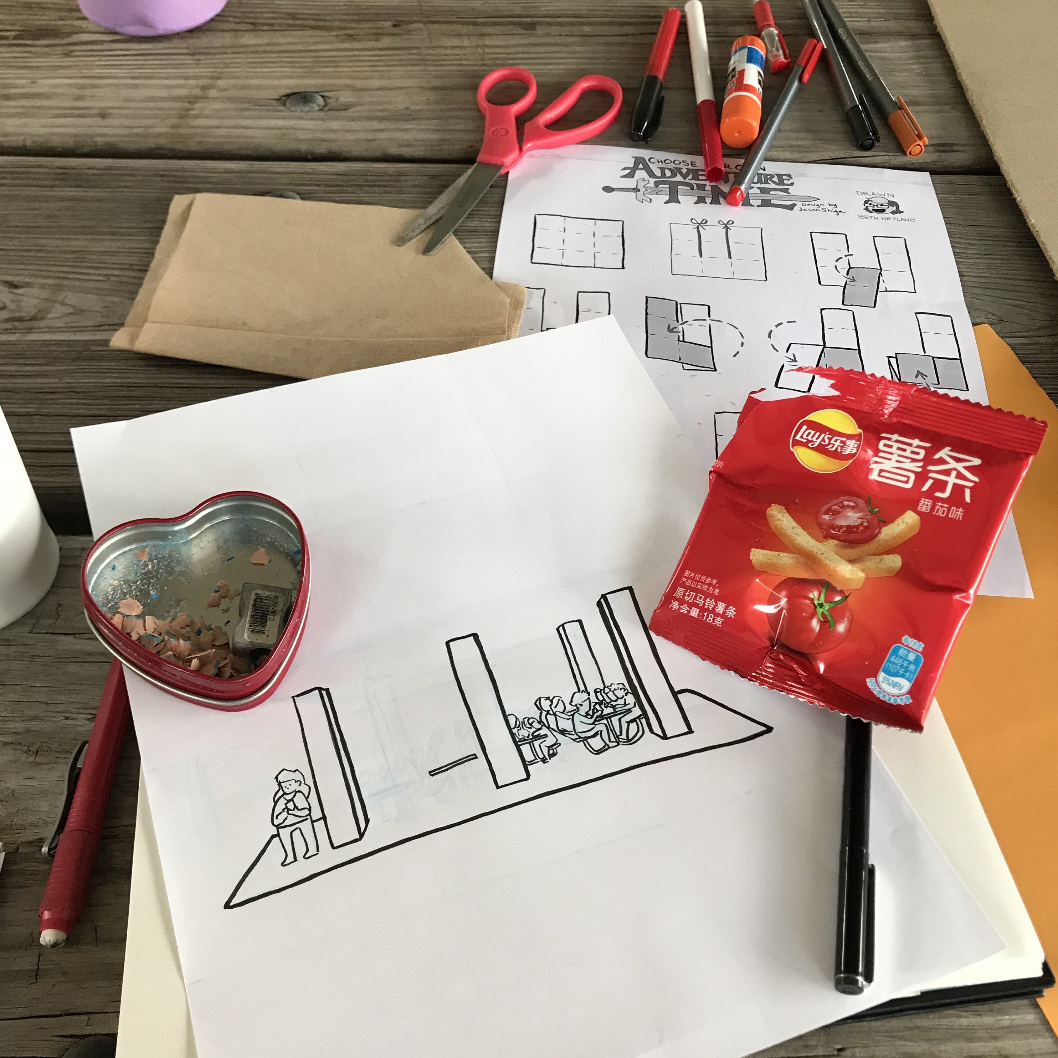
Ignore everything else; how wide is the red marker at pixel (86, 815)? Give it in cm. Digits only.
1
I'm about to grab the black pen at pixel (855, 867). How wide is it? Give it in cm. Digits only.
1
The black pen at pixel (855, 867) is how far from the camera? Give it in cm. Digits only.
44
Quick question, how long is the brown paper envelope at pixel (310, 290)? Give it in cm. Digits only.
17
